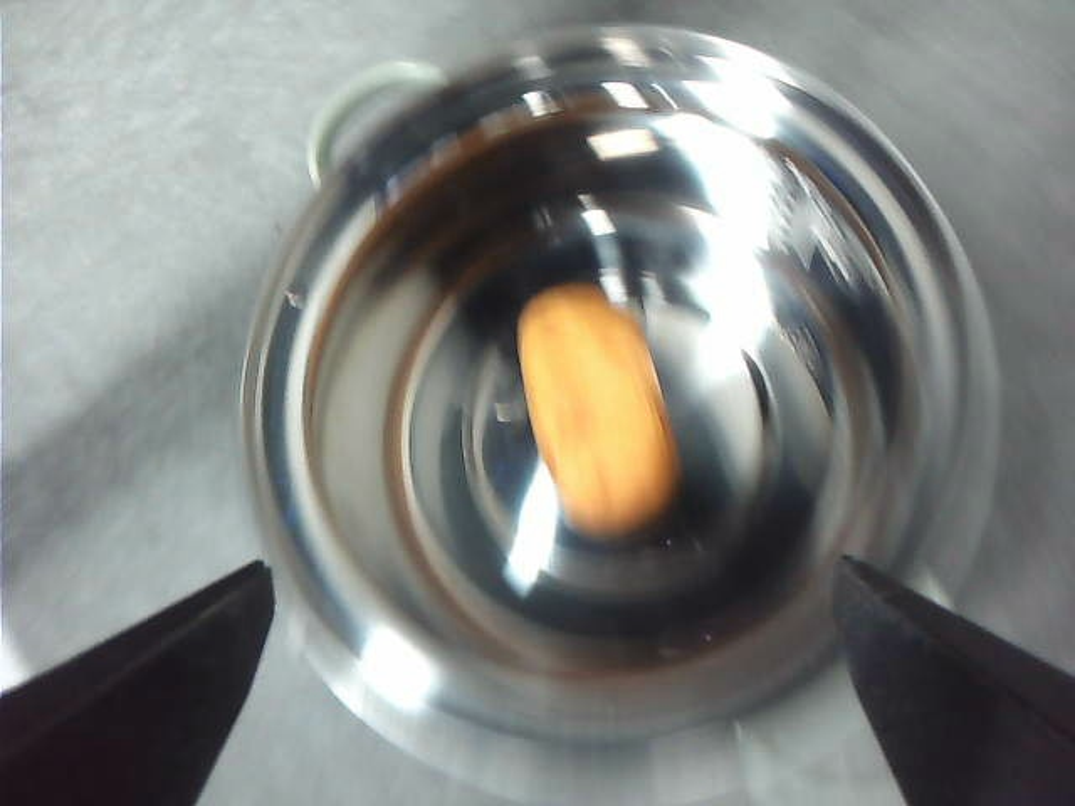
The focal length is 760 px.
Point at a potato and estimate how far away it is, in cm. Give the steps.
Pixel: (598, 418)
Endpoints: (563, 287), (630, 531)
Size in the image = √((630 - 563)² + (531 - 287)²) = 253 px
True size ≈ 9.9 cm
Distance = focal length · true size / size in the image = 760 · 9.9 / 253 = 29.7 cm
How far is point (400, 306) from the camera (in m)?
0.305
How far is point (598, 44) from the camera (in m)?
0.264
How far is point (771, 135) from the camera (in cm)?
24.6
